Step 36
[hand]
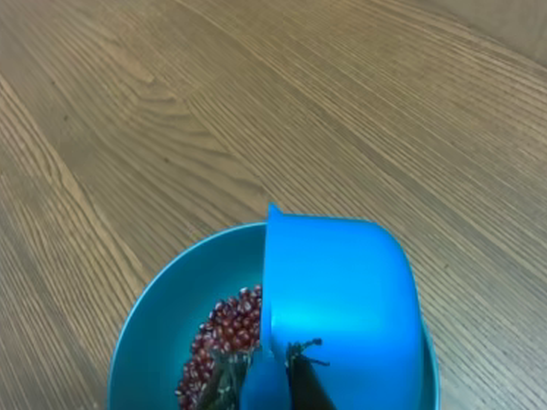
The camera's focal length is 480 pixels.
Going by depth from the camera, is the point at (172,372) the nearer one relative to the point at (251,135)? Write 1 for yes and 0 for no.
1

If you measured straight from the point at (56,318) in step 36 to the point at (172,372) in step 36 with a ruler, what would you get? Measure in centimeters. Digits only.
15

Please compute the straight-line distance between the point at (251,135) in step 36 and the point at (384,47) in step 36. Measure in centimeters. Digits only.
16

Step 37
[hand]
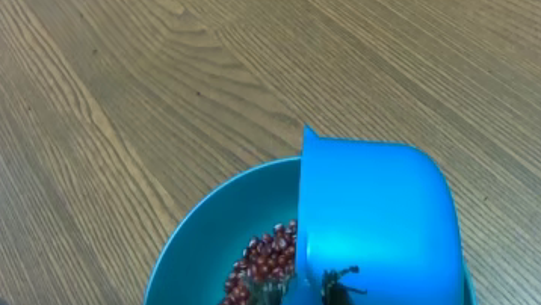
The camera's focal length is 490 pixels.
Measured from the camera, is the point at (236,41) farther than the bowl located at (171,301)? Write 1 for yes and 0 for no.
1

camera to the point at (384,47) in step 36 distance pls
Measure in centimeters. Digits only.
45

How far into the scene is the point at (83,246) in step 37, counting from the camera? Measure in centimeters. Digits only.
41

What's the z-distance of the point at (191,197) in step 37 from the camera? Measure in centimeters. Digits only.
40

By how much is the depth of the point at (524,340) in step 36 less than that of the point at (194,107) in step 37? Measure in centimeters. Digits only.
13

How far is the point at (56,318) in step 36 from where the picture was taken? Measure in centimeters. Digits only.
39

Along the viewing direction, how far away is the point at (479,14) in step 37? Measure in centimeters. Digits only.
40

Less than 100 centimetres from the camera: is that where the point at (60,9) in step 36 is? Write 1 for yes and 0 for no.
1

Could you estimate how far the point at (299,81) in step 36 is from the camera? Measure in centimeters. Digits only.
45

